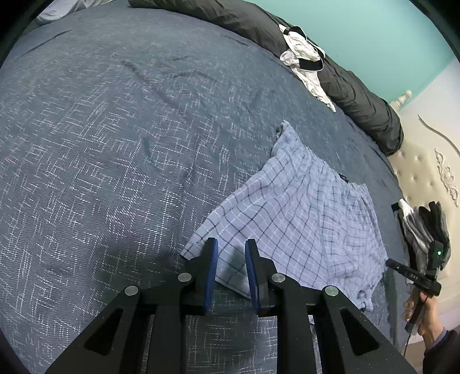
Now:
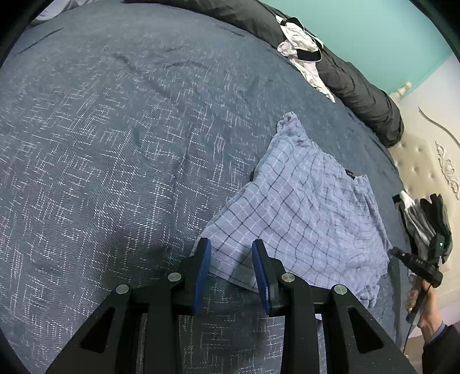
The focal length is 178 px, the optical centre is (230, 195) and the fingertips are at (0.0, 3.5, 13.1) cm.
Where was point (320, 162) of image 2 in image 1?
[316, 170]
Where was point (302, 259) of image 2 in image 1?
[295, 265]
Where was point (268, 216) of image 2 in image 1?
[264, 224]
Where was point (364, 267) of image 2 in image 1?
[359, 273]
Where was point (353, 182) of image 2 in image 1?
[347, 186]
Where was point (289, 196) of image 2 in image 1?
[284, 203]
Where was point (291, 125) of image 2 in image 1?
[286, 132]
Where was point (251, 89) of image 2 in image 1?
[254, 101]
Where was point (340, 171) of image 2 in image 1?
[335, 177]
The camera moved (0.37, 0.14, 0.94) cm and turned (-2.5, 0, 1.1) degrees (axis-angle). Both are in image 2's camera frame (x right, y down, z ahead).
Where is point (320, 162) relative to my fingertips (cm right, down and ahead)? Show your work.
Same point in image 1: (316, 170)
Lens distortion: too large to triangulate
Depth by eye ≈ 23.0 cm
Right of the camera ≈ 13.0 cm
Down from the camera ≈ -4.8 cm
Offset = (right, down, depth) − fingertips = (13.0, -4.8, 23.0) − (0.0, 3.5, 13.1) = (13.0, -8.3, 9.9) cm
Between the fingers? no
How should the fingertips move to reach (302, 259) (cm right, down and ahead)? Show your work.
Same point in image 1: (295, 265)
Lens distortion: too large to triangulate
Depth by eye ≈ 15.2 cm
Right of the camera ≈ 6.9 cm
Down from the camera ≈ 6.1 cm
Offset = (right, down, depth) − fingertips = (6.9, 6.1, 15.2) − (0.0, 3.5, 13.1) = (6.9, 2.6, 2.1) cm
Between the fingers? no
